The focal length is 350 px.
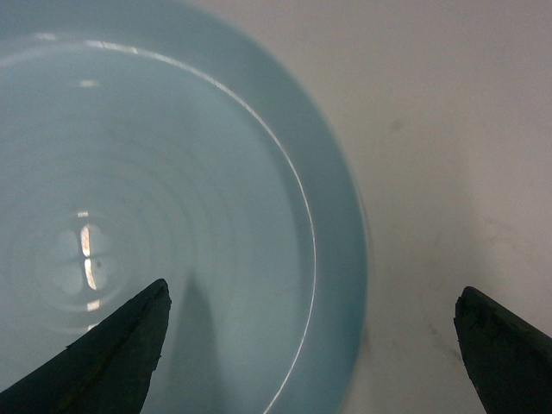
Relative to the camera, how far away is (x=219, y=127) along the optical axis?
0.434 feet

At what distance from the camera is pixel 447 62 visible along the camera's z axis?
0.512 ft

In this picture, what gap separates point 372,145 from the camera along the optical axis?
14.1 cm

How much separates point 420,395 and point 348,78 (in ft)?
0.42

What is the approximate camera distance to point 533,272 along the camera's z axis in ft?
0.47

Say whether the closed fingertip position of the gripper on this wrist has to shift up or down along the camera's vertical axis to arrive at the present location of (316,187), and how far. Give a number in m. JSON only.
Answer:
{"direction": "up", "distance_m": 0.033}

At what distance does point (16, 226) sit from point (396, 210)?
0.14 metres

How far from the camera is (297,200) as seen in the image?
131 mm

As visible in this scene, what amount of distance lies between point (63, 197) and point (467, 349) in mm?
136

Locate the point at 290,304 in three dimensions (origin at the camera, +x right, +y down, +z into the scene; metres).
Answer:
(0.004, 0.032, 0.124)

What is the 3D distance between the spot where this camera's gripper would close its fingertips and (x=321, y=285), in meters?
0.03

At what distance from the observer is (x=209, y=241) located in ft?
0.41

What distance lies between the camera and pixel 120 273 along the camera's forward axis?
11.8 centimetres

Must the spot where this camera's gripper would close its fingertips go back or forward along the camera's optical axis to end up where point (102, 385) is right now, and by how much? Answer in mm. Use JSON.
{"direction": "back", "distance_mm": 33}

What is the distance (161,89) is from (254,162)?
45mm

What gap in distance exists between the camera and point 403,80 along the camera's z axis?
0.494 feet

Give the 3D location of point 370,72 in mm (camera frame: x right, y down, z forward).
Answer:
(39, -61, 148)

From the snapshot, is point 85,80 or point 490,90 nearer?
point 85,80

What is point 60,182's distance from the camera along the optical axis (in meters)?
0.12

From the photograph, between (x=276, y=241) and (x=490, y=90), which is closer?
(x=276, y=241)

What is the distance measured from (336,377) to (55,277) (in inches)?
4.00

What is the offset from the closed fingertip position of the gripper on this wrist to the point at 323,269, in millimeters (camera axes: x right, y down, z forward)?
(7, -3, 26)

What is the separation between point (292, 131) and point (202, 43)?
0.05m

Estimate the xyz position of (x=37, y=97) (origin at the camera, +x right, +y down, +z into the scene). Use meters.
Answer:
(-0.088, -0.043, 0.126)
